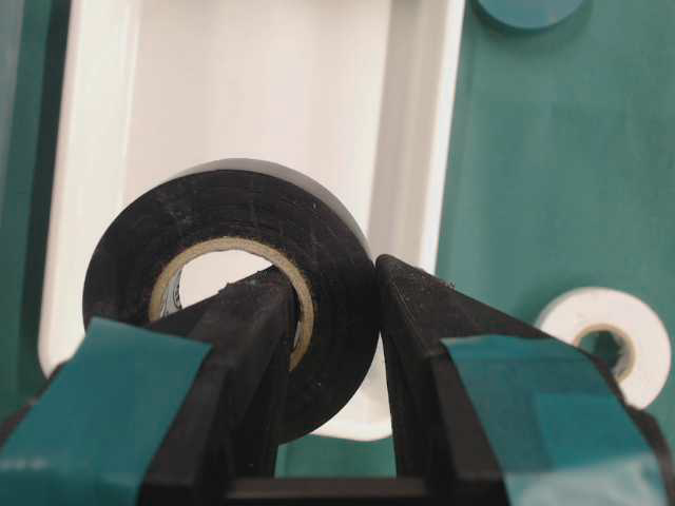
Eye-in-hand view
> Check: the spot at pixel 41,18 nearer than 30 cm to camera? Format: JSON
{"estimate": false}
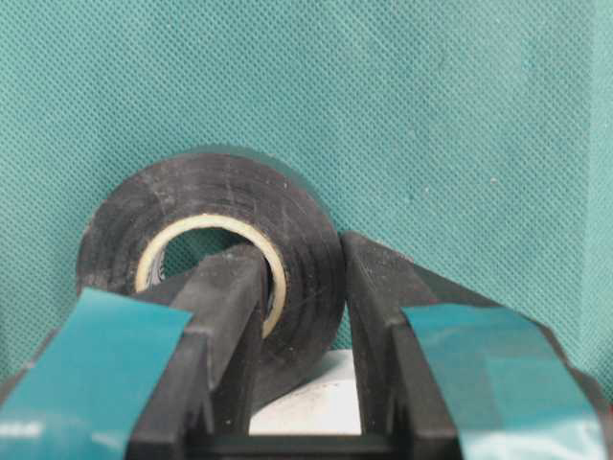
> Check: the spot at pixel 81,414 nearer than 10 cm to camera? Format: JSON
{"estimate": true}
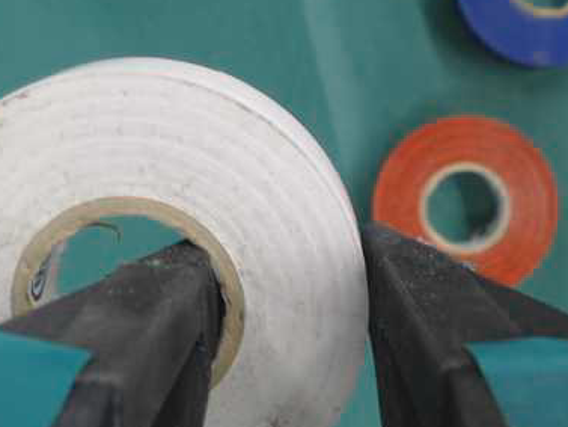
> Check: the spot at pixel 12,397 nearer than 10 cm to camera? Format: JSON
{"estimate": true}
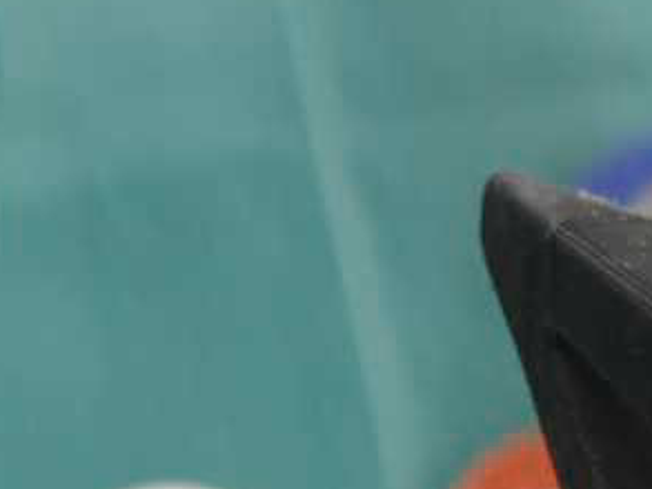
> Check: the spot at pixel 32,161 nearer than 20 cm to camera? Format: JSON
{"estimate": false}
